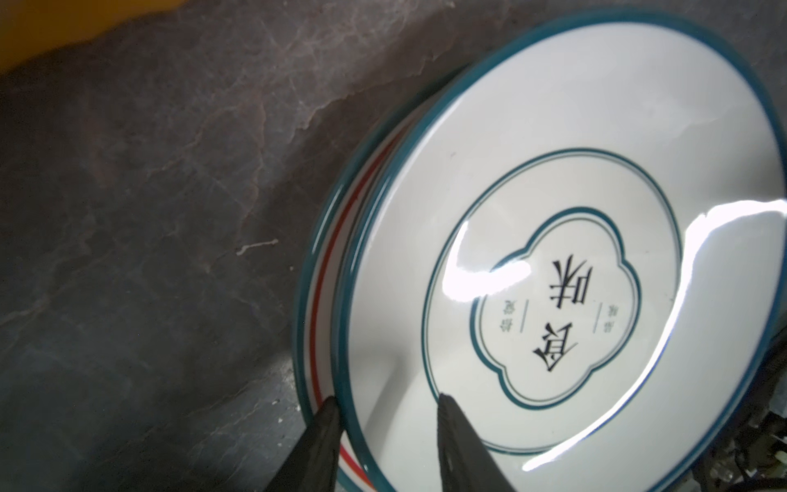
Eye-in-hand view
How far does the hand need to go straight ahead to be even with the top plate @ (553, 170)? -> Around 4.3 centimeters.
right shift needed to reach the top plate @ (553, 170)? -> Yep.
